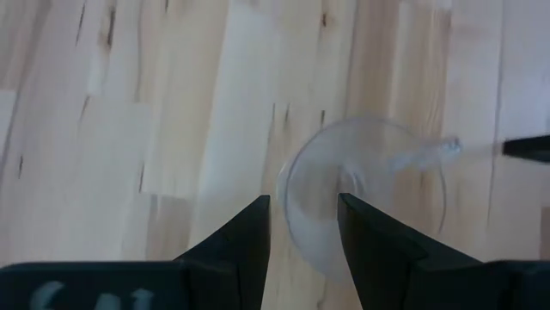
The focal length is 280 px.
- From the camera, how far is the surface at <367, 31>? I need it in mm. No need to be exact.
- 216mm.
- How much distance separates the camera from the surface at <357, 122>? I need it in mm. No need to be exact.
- 209mm.
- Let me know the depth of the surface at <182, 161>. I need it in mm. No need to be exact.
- 196mm.
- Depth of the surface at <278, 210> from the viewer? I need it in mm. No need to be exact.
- 199mm.
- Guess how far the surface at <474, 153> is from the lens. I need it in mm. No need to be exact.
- 215mm.
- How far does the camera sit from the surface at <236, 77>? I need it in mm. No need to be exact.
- 205mm.
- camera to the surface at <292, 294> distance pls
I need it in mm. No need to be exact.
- 195mm.
